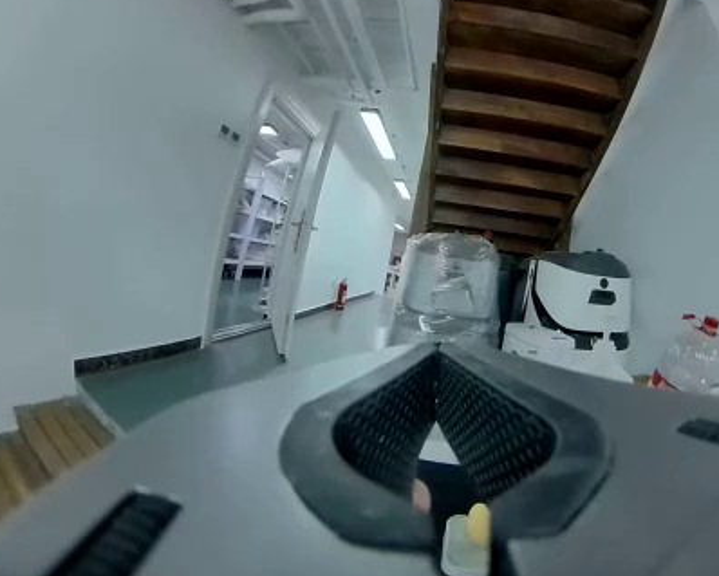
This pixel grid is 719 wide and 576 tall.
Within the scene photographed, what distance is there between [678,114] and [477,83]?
3.921ft

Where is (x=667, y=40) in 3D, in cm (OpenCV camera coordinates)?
(160.8, -125.7, 44.1)

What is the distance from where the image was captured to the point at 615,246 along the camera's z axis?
1.23 meters

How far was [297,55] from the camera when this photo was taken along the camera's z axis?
1802 mm

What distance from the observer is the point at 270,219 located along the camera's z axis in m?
5.31

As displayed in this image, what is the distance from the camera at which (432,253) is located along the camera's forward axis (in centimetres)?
133.4

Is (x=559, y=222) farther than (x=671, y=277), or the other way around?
(x=559, y=222)

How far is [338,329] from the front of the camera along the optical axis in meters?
3.19

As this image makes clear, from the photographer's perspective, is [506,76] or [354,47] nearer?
[506,76]

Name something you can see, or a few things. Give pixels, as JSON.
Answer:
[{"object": "soap", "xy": [476, 524]}]

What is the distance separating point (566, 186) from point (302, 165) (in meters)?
2.49

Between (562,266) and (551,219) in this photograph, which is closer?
(562,266)

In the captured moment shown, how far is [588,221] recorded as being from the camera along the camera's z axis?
5.226ft

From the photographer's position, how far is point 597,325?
1019mm

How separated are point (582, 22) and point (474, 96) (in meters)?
0.81

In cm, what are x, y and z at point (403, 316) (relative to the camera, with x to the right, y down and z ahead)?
(21.5, 14.9, 138.6)

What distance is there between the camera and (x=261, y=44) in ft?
4.92

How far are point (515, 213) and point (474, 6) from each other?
1619mm
